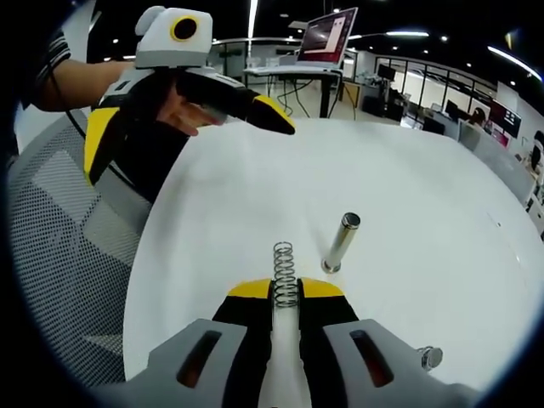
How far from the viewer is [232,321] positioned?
2.48 inches

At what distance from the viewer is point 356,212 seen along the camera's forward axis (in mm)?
187

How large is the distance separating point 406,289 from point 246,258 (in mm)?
144

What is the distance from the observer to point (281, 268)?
0.446ft

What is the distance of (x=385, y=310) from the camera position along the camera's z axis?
103 mm

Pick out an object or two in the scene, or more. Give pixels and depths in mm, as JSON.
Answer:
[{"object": "bare upright pin", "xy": [342, 242], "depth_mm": 112}, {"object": "spring", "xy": [285, 270], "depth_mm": 134}]

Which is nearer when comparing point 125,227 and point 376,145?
point 125,227

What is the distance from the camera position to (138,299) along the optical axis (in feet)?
0.338

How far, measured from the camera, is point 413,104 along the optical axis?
3.689 metres

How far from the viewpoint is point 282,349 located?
88 mm

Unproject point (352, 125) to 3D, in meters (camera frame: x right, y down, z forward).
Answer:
(0.210, -0.220, 0.453)

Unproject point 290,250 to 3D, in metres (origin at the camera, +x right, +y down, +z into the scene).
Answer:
(0.010, 0.041, 0.150)

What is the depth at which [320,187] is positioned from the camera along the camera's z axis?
0.727ft

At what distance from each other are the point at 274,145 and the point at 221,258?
0.235 meters

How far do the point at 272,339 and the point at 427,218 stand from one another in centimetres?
22.7

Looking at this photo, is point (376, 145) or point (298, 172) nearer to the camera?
point (298, 172)

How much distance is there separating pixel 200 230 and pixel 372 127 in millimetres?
537

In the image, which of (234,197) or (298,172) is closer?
(234,197)
